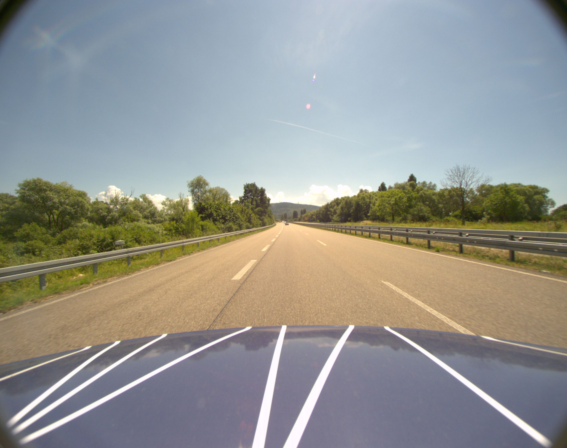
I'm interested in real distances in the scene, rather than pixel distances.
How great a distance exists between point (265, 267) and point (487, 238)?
8.81 meters

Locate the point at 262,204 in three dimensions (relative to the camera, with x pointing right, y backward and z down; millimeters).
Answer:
(-6776, -61241, -6653)

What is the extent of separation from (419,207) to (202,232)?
70905 mm

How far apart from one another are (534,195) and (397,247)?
321 ft

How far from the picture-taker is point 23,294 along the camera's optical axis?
5.80m

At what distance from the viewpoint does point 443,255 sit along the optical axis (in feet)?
27.0

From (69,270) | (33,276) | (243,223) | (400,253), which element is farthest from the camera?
(243,223)

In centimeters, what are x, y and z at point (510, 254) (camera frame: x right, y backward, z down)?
(765, -674, 96)

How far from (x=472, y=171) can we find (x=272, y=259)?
35.5 m

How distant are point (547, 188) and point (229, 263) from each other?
114 metres

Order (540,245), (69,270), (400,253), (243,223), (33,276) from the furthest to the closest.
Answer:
(243,223)
(400,253)
(540,245)
(69,270)
(33,276)

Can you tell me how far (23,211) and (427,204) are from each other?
113 m

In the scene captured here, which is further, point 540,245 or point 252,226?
point 252,226

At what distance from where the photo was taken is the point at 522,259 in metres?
6.79

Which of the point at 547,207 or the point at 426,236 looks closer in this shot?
the point at 426,236

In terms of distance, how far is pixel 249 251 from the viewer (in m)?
12.5

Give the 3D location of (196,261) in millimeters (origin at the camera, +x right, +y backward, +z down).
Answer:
(-4271, -9707, 1693)

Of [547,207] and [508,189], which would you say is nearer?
[508,189]

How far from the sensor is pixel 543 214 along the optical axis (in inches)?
2442

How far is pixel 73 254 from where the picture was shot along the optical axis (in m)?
8.55

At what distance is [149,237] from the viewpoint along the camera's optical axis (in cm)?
1328

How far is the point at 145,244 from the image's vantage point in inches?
492

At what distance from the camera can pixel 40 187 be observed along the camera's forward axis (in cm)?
3828
